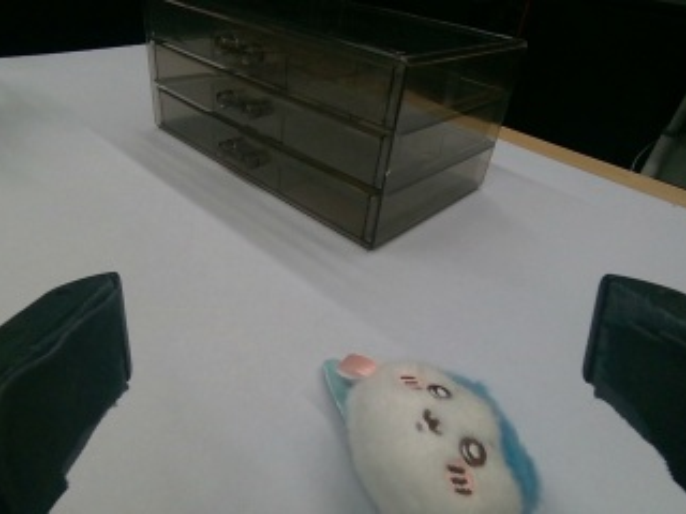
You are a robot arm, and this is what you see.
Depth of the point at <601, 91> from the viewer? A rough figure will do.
64 in

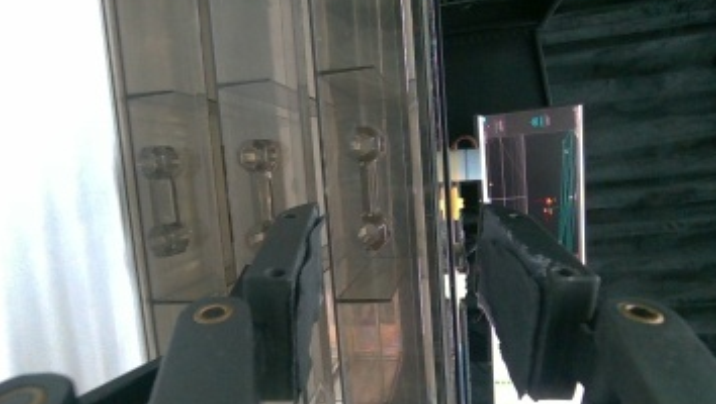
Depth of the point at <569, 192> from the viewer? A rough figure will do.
65 in

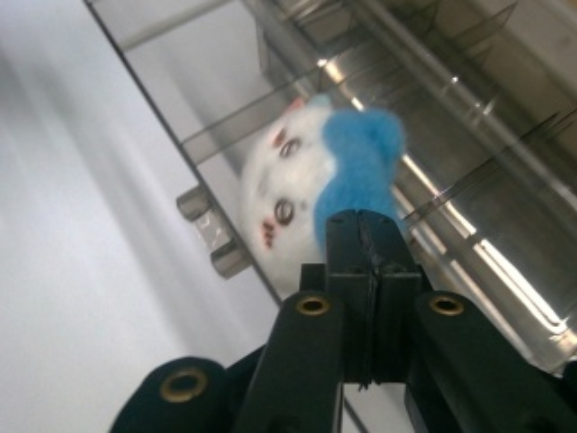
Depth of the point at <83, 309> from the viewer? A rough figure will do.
8 in

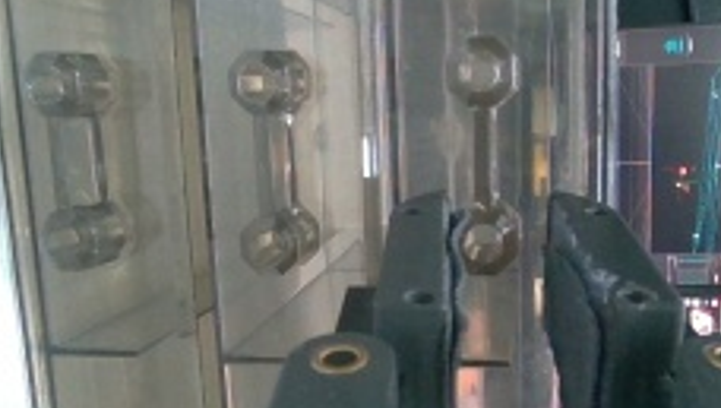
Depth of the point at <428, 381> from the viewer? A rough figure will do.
3 in

